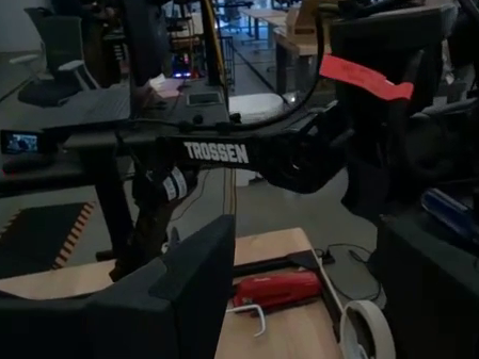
Measure the sideways offset of the tape roll at (366, 328) from the jaws.
A) 10.3 cm to the left
B) 10.3 cm to the right
B
how far in front of the tool tip is the tape roll at (366, 328), along the approach
A) 13.1 cm
B) 22.0 cm
B
Which vertical adjustment, up or down in the camera picture, aims the jaws straight at the tape roll at (366, 328)?
A) up
B) down
B
